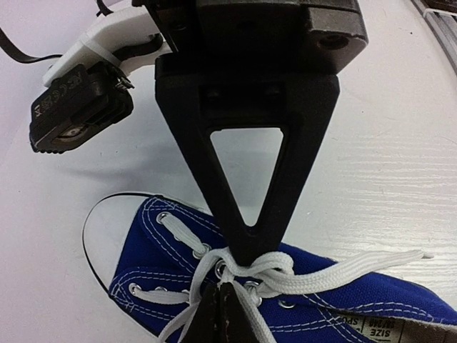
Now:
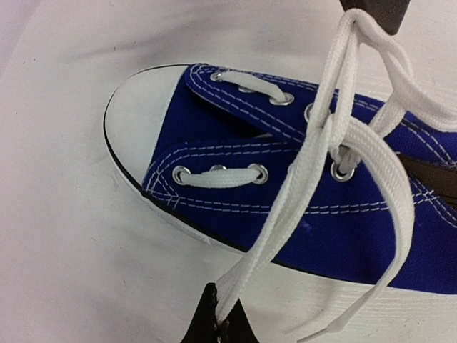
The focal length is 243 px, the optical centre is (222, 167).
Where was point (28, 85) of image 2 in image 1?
[29, 167]
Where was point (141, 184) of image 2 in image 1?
[108, 289]
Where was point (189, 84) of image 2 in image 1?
[140, 223]
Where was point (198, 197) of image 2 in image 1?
[147, 307]
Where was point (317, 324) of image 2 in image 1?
out of view
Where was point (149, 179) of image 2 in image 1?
[113, 288]
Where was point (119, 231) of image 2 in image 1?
[97, 317]
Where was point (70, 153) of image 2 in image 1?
[61, 244]
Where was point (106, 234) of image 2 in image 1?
[87, 317]
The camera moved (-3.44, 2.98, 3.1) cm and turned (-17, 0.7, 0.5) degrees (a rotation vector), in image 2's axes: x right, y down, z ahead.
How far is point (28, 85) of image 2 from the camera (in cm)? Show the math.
Same point in image 1: (29, 167)
Lens distortion: too large to triangulate
Estimated depth ≈ 24.6 cm
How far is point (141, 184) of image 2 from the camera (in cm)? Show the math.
Same point in image 1: (108, 289)
Lens distortion: too large to triangulate
Estimated depth ≈ 12.0 cm
